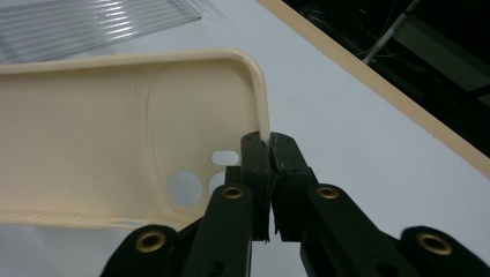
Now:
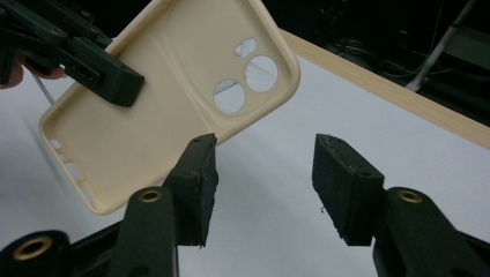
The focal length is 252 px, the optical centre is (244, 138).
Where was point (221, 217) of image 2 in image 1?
hidden
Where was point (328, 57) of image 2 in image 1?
[290, 13]
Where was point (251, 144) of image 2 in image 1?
hidden
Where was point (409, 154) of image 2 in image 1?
[349, 115]
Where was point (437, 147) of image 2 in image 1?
[373, 112]
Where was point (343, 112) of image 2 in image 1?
[296, 68]
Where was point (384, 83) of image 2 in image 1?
[338, 49]
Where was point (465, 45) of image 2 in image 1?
[410, 34]
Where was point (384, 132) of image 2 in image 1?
[330, 92]
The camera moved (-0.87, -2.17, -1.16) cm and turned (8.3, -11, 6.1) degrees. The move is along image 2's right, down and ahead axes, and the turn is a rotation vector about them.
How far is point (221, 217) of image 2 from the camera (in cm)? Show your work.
Match in image 1: hidden, so can't triangulate
Estimated depth ≈ 24.6 cm
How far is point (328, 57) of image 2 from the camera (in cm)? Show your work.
Match in image 1: (290, 13)
Lens distortion: small
Without the rotation = (290, 13) rotated by (-8.3, 11, -6.1) degrees = (326, 44)
Shift in y = 44 − 57 = -13 px
Pixels from centre = 44 − 138 = -94 px
Depth = (focal length × move down − pixels from centre × move ahead) ÷ shift = (252 × (-2.17) − (-94) × (-1.16)) ÷ (-13) = (-546.84 − 109.04) ÷ (-13) = -655.88 ÷ (-13) = 50.5 cm
